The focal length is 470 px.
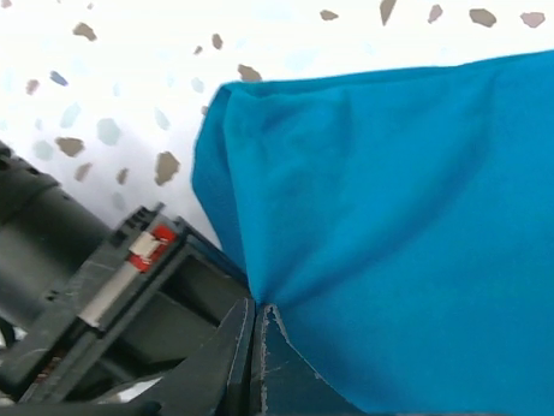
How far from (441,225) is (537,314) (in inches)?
2.06

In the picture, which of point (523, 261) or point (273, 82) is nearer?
point (523, 261)

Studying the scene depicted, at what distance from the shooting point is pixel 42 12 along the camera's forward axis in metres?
0.314

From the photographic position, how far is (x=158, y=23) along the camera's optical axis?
0.287 meters

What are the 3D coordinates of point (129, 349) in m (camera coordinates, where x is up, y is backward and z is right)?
(-0.057, -0.186, -0.060)

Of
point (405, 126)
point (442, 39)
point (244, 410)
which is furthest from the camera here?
point (442, 39)

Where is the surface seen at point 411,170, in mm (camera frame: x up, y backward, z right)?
(16, -200, 57)

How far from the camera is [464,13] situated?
9.36 inches

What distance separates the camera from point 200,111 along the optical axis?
0.270 meters

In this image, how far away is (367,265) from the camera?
191 millimetres

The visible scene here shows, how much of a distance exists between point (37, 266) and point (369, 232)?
0.130m

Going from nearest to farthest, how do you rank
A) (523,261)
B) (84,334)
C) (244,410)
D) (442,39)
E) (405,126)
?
1. (244,410)
2. (84,334)
3. (523,261)
4. (405,126)
5. (442,39)

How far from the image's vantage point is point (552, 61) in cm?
20.5

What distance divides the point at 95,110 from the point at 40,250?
0.451ft

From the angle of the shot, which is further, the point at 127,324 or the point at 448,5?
the point at 448,5

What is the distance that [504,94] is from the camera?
20.6 centimetres

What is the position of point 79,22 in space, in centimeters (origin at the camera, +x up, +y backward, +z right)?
(11.8, -30.4, -12.5)

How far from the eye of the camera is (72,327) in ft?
0.559

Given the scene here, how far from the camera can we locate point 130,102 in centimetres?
28.4

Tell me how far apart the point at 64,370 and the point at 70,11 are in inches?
9.39

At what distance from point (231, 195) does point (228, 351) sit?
140 millimetres

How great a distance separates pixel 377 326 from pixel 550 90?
0.414 ft

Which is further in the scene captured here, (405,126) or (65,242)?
(405,126)
